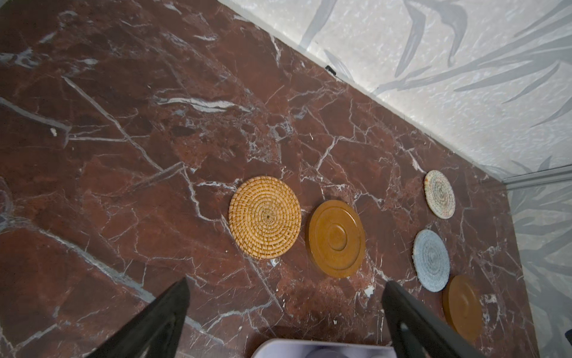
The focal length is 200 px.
distance from camera to the rattan coaster at x=265, y=214: 280 millimetres
gripper tip distance to the wooden coaster at x=336, y=234: 241 millimetres
end effector lateral offset to the rattan coaster at x=265, y=214: 25 millimetres to the left
